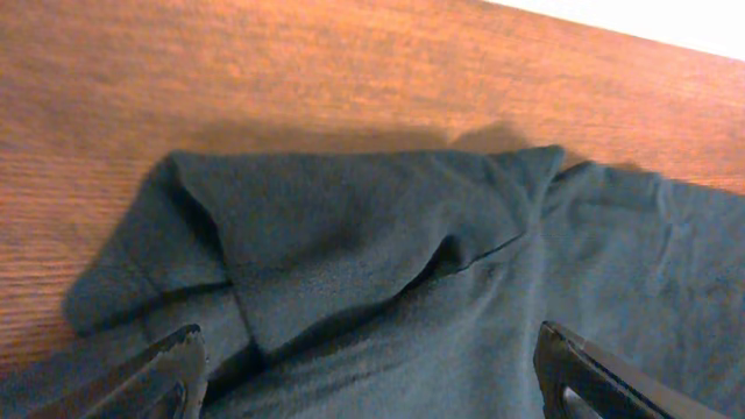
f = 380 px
> Determine if the end effector, advanced 6 centimetres along its pointing direction, would still be short of the dark cloth at (368,272).
no
